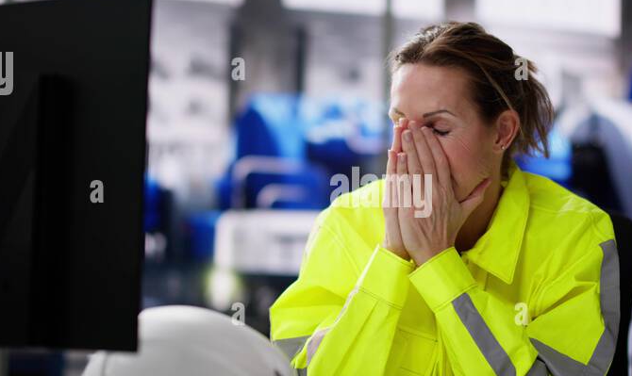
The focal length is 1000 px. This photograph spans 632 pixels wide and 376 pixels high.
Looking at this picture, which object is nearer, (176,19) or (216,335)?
(216,335)

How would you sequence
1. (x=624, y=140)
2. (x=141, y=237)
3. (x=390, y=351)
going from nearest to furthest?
(x=141, y=237) → (x=390, y=351) → (x=624, y=140)

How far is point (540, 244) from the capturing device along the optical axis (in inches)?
74.0

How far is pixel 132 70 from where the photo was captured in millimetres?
1147

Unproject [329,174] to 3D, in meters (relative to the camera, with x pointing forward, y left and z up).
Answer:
(4.43, -0.06, 0.06)

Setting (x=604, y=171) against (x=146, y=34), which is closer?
(x=146, y=34)

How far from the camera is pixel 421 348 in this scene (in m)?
1.85

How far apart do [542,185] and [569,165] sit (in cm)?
215

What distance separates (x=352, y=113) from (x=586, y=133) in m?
0.98

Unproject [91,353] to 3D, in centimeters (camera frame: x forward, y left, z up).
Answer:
(126, 28, -21)

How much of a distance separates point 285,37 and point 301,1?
0.16m

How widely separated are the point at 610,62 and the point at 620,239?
2282 millimetres

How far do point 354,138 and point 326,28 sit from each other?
0.46 meters

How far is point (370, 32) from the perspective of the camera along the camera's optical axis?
403 cm

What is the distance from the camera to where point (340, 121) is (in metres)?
4.15

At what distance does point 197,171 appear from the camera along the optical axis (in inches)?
164

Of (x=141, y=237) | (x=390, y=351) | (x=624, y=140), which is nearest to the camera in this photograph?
(x=141, y=237)

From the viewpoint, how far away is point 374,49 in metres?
4.02

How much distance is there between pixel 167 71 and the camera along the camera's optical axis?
4.25 metres

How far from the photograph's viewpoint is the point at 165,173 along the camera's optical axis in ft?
13.6

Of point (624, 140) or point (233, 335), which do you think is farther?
point (624, 140)

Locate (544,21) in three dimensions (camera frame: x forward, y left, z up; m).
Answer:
(4.02, -0.93, 0.68)

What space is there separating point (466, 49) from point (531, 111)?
209 mm
